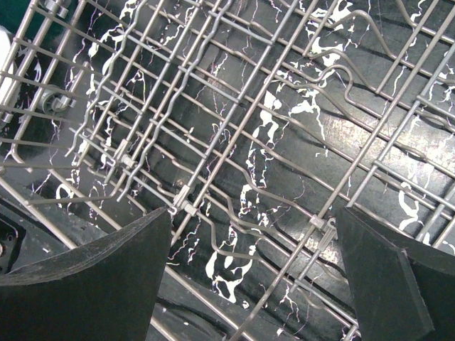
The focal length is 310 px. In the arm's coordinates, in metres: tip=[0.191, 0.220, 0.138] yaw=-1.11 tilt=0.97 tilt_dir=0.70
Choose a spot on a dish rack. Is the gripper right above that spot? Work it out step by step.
Dish rack: pixel (380, 110)
Spot straight below the gripper: (302, 203)
Offset right in the image: about 0.066 m
Offset up in the image: about 0.075 m
Image right, in the arm's axes = (cos(yaw), sin(yaw)) = (cos(-1.11), sin(-1.11)) = (0.445, -0.896)
Image up, in the arm's axes = (-sin(yaw), cos(yaw)) = (0.896, 0.445)
Move = offset right * image right + offset up * image up = 0.066 * (0.445, -0.896) + 0.075 * (0.896, 0.445) = (0.097, -0.026) m
Goal = tip + move = (0.191, 0.220) + (0.097, -0.026) = (0.288, 0.194) m
Distance to move = sqrt(0.097^2 + (-0.026)^2) = 0.100 m
Lined up (within 0.02 m)? 0.100 >= 0.02, so no
